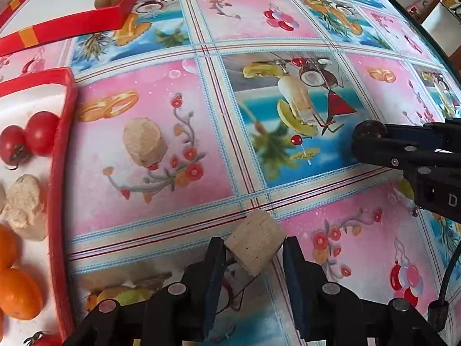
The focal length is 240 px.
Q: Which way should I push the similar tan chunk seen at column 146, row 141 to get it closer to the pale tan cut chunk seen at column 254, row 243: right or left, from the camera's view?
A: Right
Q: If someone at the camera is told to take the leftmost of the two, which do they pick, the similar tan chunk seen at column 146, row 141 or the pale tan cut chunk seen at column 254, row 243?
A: The similar tan chunk
